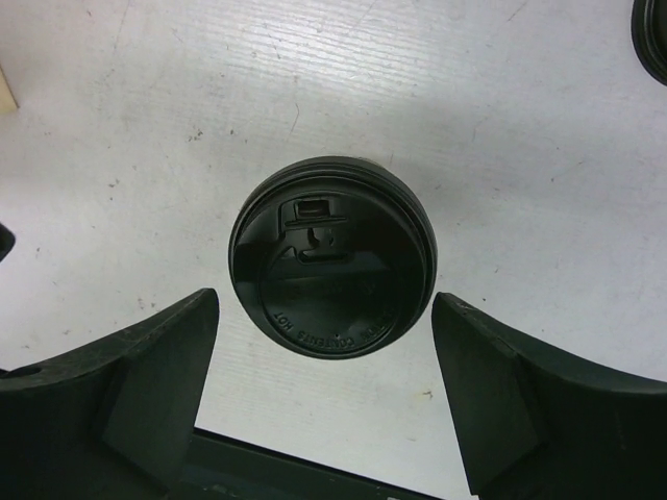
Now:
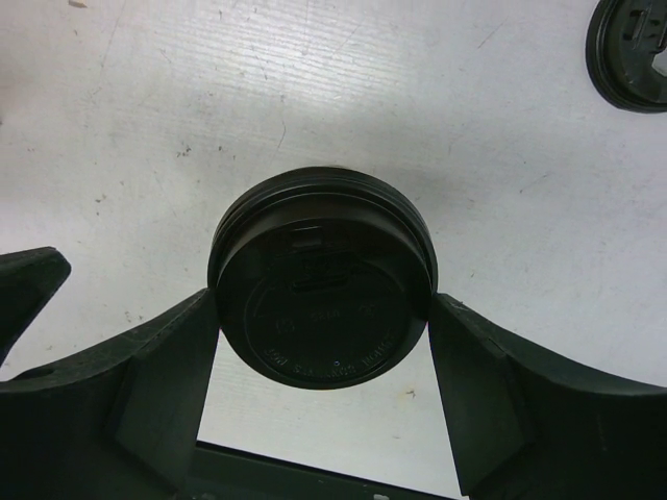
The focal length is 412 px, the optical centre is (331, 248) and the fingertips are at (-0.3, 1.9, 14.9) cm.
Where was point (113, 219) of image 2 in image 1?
[126, 204]
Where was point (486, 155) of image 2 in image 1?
[514, 140]
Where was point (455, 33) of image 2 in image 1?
[483, 5]
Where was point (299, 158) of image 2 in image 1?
[313, 143]
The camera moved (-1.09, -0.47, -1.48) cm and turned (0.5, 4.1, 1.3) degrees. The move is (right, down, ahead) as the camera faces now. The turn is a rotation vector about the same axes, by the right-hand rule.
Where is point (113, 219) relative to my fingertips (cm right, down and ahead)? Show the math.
Same point in image 1: (126, 204)
Lens distortion: small
Corrected for the turn = (126, 204) rotated by (-0.5, -4.1, -1.3) degrees = (87, 211)
Parallax in x = 87 − 113 = -26 px
Pixels from centre = 87 − 331 = -244 px
Depth = (focal length × move right − pixels from centre × move ahead) ÷ parallax = (412 × (-1.09) − (-244) × (-1.48)) ÷ (-26) = (-449.08 − 361.12) ÷ (-26) = -810.2 ÷ (-26) = 31.2 cm
Right of the camera ≈ -16.7 cm
Down from the camera ≈ -2.2 cm
From the fingertips = (right, down, depth) − fingertips = (-16.7, -2.2, 31.2) − (-0.3, 1.9, 14.9) = (-16.4, -4.1, 16.3) cm
Between the fingers? no
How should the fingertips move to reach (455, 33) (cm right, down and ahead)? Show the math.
Same point in image 1: (483, 5)
Lens distortion: small
Corrected for the turn = (483, 5) rotated by (-0.5, -4.1, -1.3) degrees = (444, 12)
Parallax in y = 12 − 33 = -21 px
Pixels from centre = 12 − 248 = -236 px
Depth = (focal length × move down − pixels from centre × move ahead) ÷ parallax = (412 × (-0.47) − (-236) × (-1.48)) ÷ (-21) = (-193.64 − 349.28) ÷ (-21) = -542.92 ÷ (-21) = 25.9 cm
Right of the camera ≈ 7.9 cm
Down from the camera ≈ -13.7 cm
From the fingertips = (right, down, depth) − fingertips = (7.9, -13.7, 25.9) − (-0.3, 1.9, 14.9) = (8.2, -15.6, 11.0) cm
Between the fingers? no
